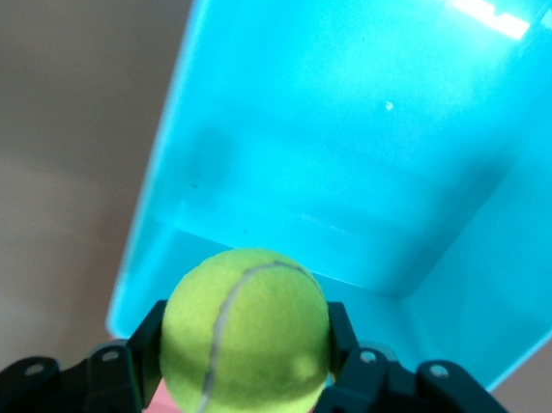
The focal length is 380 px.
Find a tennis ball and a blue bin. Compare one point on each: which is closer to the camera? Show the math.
Tennis ball: pixel (246, 331), depth ≈ 12.0 cm
Blue bin: pixel (397, 89), depth ≈ 20.4 cm
Comparison: 12.0 < 20.4
Closer to the camera: tennis ball
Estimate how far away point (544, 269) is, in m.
0.20
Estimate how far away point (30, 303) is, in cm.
32.0
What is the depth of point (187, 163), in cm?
23.6
